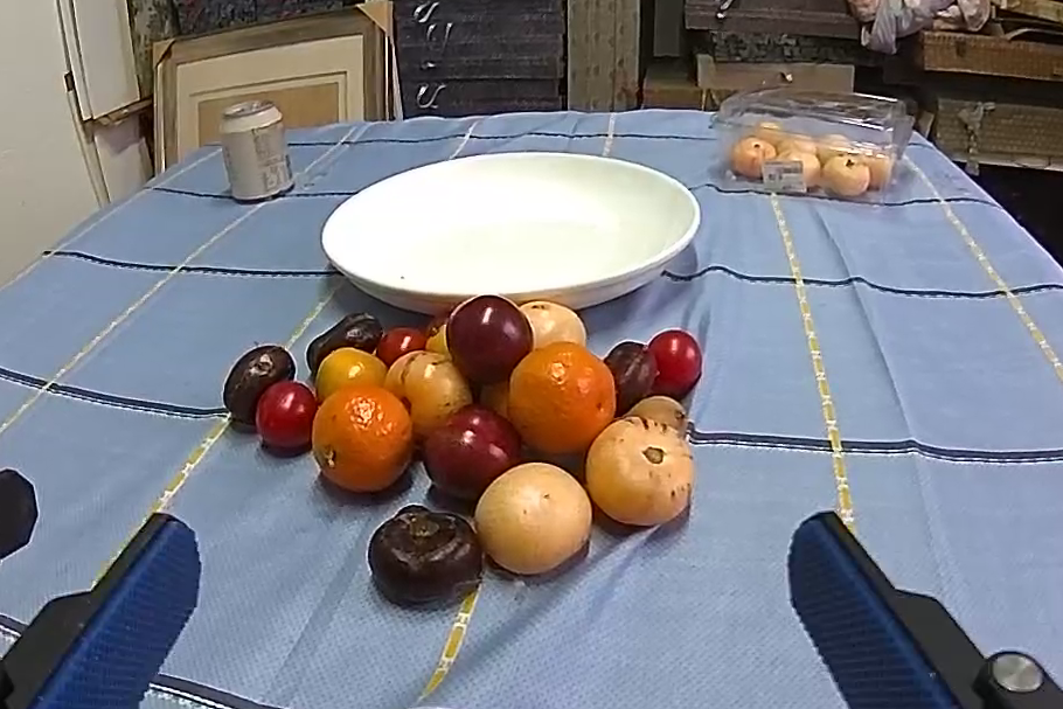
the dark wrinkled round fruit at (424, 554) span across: 41mm
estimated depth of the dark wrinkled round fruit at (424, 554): 252mm
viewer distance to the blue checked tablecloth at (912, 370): 345mm
